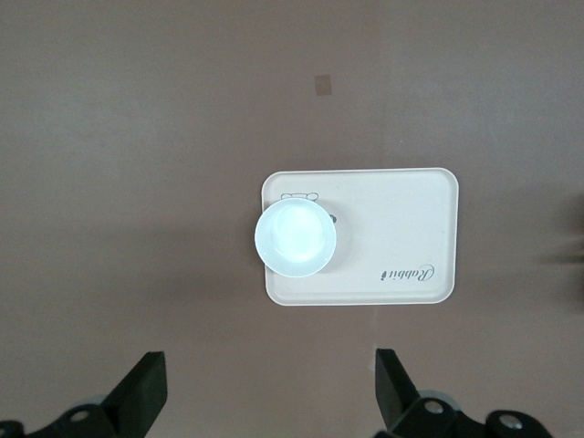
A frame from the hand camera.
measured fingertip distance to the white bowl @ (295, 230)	39.2 cm
